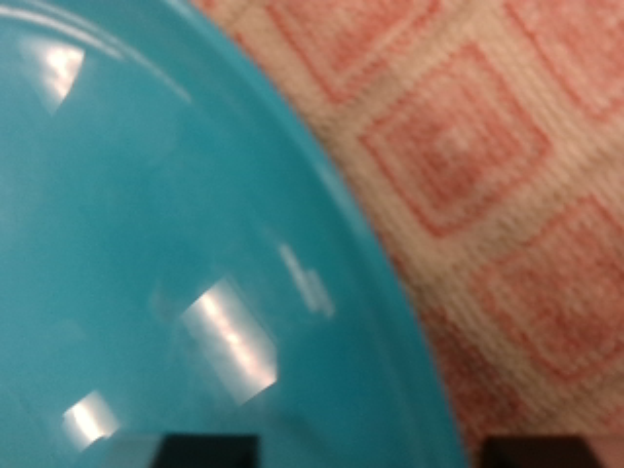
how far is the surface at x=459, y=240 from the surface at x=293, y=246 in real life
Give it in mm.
A straight line from the surface at x=293, y=246 to the surface at x=459, y=240 would be 21 millimeters long.

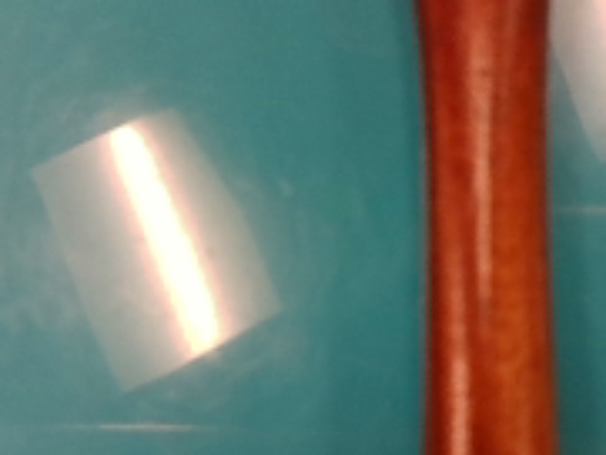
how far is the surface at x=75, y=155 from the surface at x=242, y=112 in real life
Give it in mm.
A straight line from the surface at x=242, y=112 to the surface at x=75, y=155 would be 13 millimeters long.

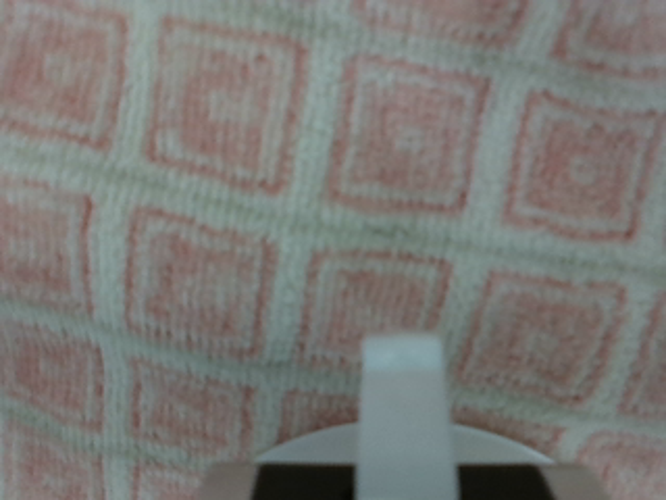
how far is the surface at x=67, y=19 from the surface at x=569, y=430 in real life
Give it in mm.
A straight line from the surface at x=569, y=430 to the surface at x=67, y=19 would be 86 millimeters long.

